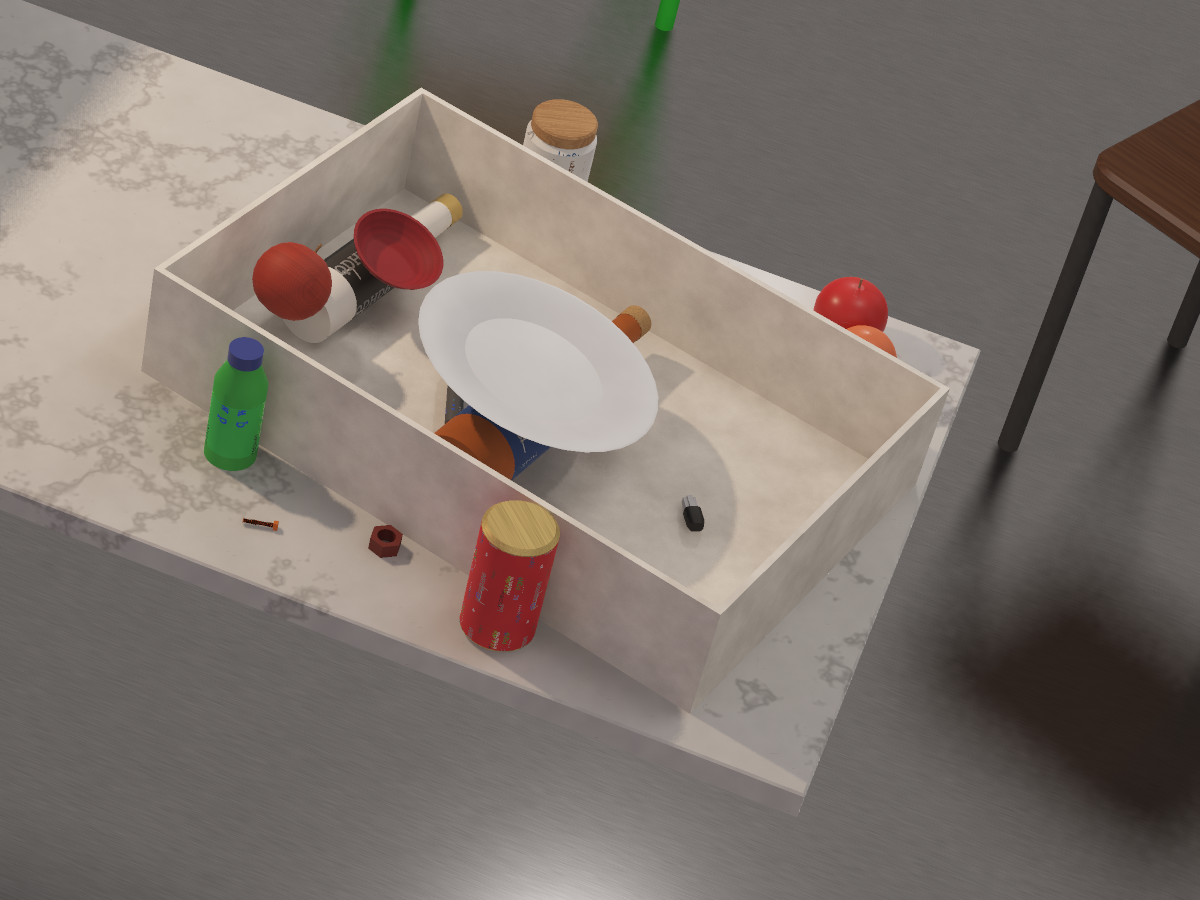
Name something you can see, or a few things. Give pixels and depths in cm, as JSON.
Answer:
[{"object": "can", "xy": [509, 575], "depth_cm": 258.3}, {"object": "nut", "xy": [388, 536], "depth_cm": 271.7}]

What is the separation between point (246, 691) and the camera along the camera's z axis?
349.2 centimetres

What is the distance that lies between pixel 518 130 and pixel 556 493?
64.65 inches

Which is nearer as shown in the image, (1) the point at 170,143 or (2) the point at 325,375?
(2) the point at 325,375

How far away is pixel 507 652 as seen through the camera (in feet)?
8.692

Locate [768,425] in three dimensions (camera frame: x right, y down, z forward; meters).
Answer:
(0.158, -0.023, 2.930)

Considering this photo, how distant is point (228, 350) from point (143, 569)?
0.965 m

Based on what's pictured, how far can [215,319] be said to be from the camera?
273.1 cm

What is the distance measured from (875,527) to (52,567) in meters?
1.136

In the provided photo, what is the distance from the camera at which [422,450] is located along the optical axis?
2663 mm

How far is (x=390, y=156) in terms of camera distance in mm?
3024

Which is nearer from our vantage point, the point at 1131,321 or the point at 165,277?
the point at 165,277

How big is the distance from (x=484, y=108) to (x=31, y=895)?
5.109 feet

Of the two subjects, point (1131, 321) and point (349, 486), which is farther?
point (1131, 321)

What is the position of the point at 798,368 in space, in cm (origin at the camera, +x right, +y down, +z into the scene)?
(18.5, -7.6, 291.6)

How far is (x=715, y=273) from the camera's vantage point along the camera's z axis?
2916mm

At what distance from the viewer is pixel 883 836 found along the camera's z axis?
3.516 metres

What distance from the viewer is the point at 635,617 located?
261.7cm
